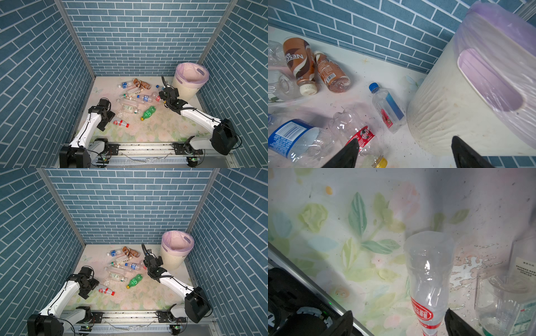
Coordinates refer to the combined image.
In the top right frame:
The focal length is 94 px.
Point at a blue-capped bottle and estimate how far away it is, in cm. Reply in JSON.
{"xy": [388, 107], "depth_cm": 27.8}
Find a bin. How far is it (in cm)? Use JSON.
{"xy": [449, 108], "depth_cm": 19.4}
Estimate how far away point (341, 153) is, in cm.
7.3
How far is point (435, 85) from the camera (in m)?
0.21
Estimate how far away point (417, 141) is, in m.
0.30
